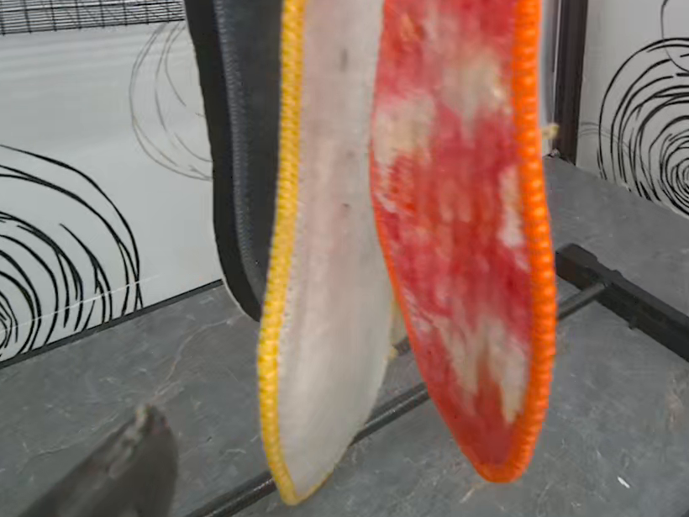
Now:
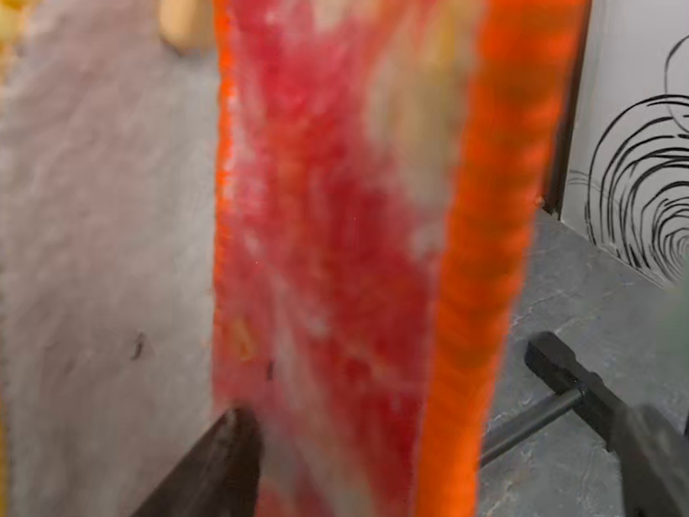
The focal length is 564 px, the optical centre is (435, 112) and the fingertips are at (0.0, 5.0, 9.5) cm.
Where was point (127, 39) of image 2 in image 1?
out of view
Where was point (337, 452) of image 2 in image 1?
[466, 51]
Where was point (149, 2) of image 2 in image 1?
out of view
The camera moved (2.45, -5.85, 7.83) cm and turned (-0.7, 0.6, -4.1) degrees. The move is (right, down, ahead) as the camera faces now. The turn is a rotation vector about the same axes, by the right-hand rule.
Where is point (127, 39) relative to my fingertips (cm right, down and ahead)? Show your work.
Same point in image 1: out of view, so can't triangulate
Depth ~ 7.8 cm
Right of the camera = (x - centre x) * depth / focal length = (127 - 435) * 7.8 / 564 = -4.3 cm
Down from the camera = (y - centre y) * depth / focal length = (39 - 112) * 7.8 / 564 = -1.0 cm
From the fingertips = (right, down, depth) - fingertips = (-4.3, -1.0, 7.8) - (0.0, 5.0, 9.5) = (-4.3, -6.0, -1.7) cm
Between the fingers? no
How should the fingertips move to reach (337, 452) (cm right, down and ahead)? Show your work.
Same point in image 1: (466, 51)
Lens distortion: small
Without the rotation = (466, 51) rotated by (0.7, -0.6, 4.1) degrees = (465, 46)
Parallax in y = 46 - 452 = -406 px
Pixels from centre = 46 - 112 = -66 px
Depth = (focal length * move down - pixels from centre * move ahead) / parallax = (564 * (-5.85) - (-66) * 7.83) / (-406) = (-3299.4 - (-516.78)) / (-406) = -2782.62 / (-406) = 6.9 cm
Right of the camera ~ -1.2 cm
Down from the camera ~ 3.9 cm
From the fingertips = (right, down, depth) - fingertips = (-1.2, 3.9, 6.9) - (0.0, 5.0, 9.5) = (-1.2, -1.1, -2.6) cm
Between the fingers? no
